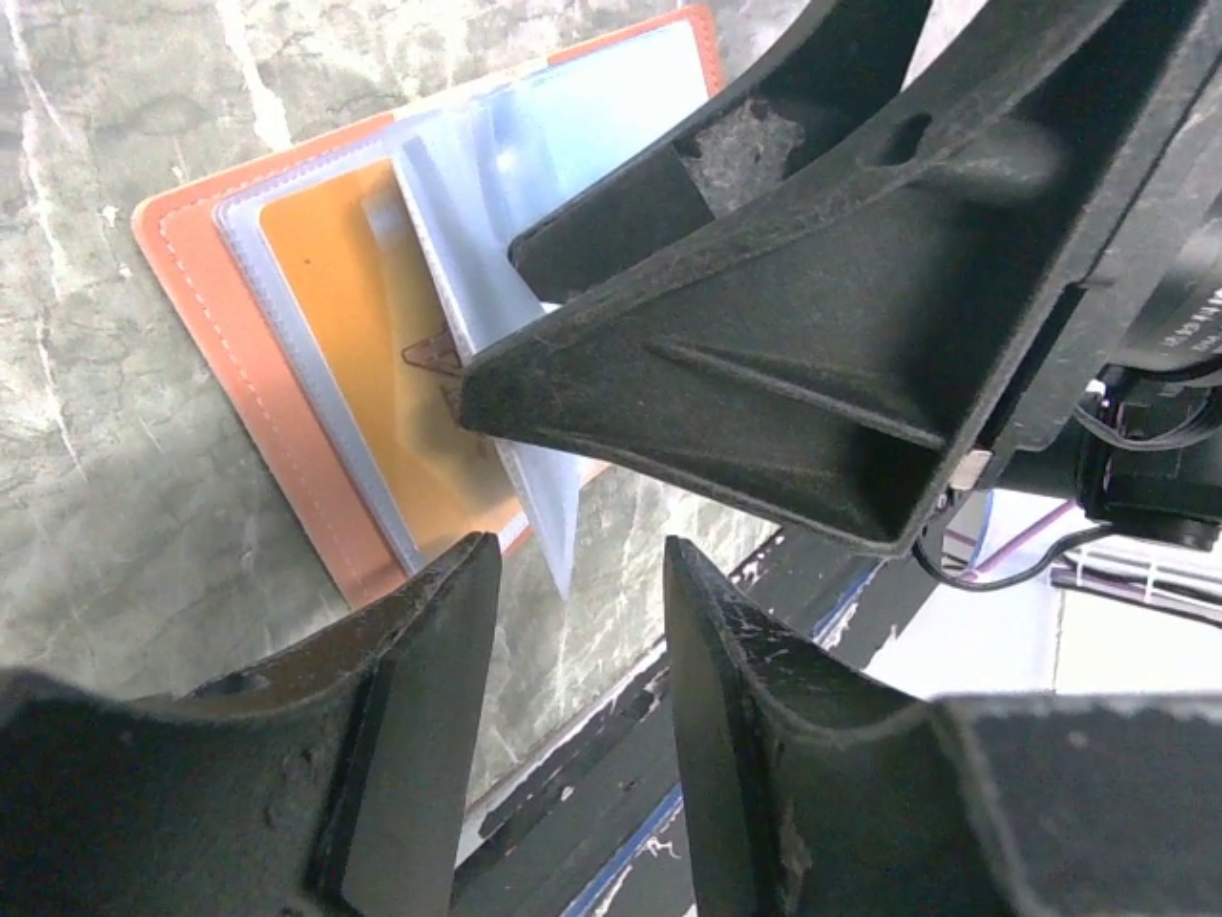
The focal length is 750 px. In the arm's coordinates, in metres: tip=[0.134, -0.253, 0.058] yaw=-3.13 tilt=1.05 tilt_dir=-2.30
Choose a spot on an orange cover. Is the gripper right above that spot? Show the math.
Orange cover: pixel (180, 239)
Where the gripper would land: (459, 517)
Error right in the image ≈ -0.057 m
Error up in the image ≈ 0.061 m
Image right, in the arm's axes = (cos(yaw), sin(yaw)) = (cos(-3.13), sin(-3.13)) = (-1.000, -0.012)
Image up, in the arm's axes = (-sin(yaw), cos(yaw)) = (0.012, -1.000)
Move = error right × image right + error up × image up = -0.057 × (-1.000, -0.012) + 0.061 × (0.012, -1.000) = (0.058, -0.060) m
Goal = tip + move = (0.134, -0.253) + (0.058, -0.060) = (0.192, -0.313) m
Length of the move = √(0.058² + (-0.060)²) = 0.083 m
Lined up (within 0.02 m)? 0.083 ≥ 0.02, so no
